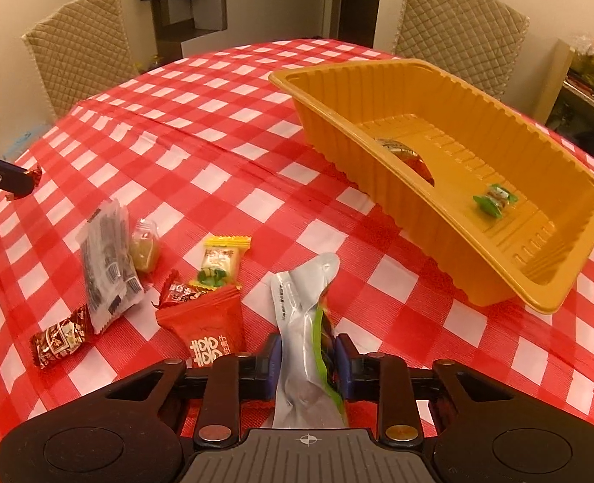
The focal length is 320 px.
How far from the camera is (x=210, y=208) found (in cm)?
23.5

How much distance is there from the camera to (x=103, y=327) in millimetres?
161

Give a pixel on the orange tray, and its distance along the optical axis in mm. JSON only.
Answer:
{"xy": [535, 298], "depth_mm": 114}

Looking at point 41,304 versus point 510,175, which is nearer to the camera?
point 41,304

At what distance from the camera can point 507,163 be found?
0.880 feet

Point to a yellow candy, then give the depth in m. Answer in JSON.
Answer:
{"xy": [220, 260], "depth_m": 0.193}

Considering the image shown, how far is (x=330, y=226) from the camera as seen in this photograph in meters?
0.222

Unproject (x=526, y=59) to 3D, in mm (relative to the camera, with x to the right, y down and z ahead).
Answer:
(844, -710, 814)

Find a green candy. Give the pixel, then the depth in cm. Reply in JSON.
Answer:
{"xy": [494, 200], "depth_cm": 23.1}

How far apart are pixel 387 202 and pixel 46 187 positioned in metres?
0.342

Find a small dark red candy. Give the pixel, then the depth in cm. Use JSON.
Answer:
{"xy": [59, 338], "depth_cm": 14.9}

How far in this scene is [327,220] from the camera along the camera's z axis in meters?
0.225

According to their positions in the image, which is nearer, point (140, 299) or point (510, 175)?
point (140, 299)

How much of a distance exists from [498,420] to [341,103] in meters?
0.303

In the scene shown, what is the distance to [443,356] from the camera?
162 mm

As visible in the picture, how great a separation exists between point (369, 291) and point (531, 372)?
124mm

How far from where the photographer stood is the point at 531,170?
0.247 metres

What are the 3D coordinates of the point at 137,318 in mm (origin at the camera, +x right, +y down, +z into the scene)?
(-100, 46, 177)

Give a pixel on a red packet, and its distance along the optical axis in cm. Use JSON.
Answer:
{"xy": [209, 332], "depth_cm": 14.6}

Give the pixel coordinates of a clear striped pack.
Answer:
(106,264)

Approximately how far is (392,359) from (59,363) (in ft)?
0.643

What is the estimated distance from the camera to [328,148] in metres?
0.255

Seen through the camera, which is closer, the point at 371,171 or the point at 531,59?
the point at 371,171
